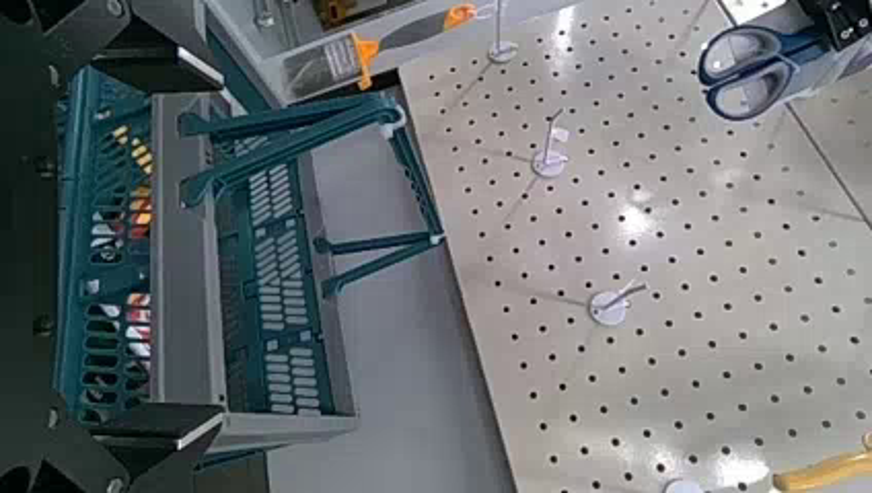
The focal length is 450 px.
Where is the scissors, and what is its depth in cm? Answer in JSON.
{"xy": [751, 58], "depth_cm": 35.9}
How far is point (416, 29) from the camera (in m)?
0.505
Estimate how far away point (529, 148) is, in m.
0.514
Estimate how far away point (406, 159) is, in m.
0.290
